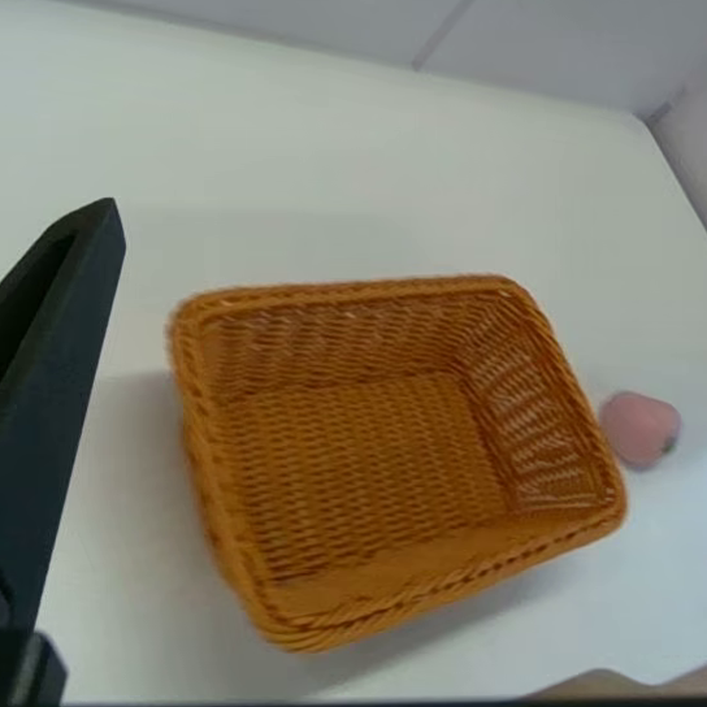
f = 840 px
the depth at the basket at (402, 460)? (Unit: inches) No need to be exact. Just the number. 22
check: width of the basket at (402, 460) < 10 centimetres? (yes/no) No
